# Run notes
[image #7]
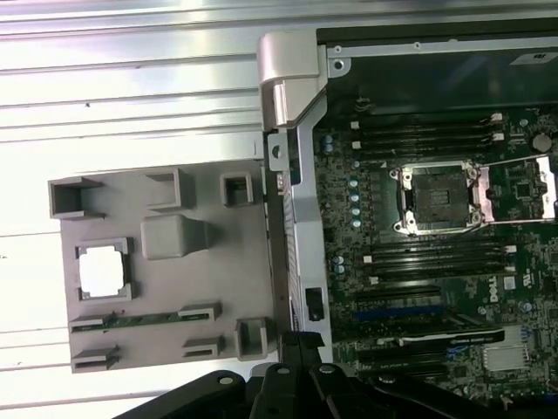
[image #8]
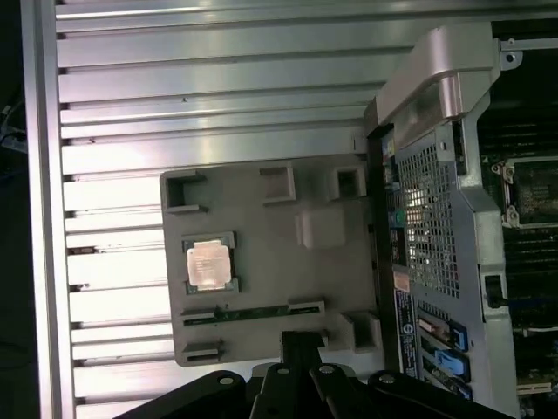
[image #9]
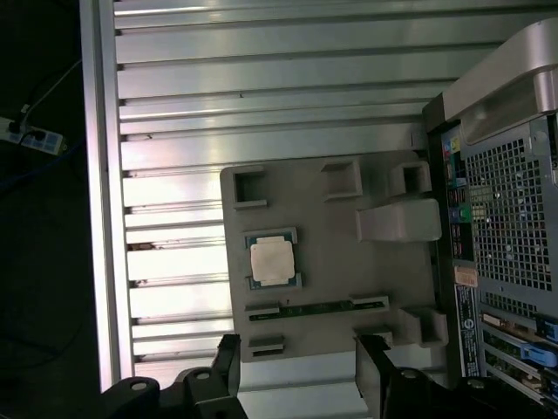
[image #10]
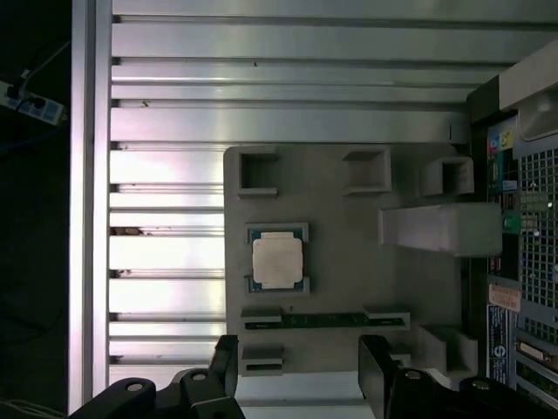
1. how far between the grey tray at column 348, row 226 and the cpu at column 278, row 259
around 72 mm
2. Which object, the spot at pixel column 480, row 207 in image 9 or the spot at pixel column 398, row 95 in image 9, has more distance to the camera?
the spot at pixel column 398, row 95 in image 9
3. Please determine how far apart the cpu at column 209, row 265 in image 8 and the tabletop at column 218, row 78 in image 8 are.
around 202 mm
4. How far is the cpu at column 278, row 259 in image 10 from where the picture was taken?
around 299 mm
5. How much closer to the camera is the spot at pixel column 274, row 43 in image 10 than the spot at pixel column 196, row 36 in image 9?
58 mm
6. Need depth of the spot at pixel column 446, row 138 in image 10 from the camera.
around 323 mm
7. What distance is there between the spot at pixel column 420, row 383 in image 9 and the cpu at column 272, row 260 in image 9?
around 246 mm
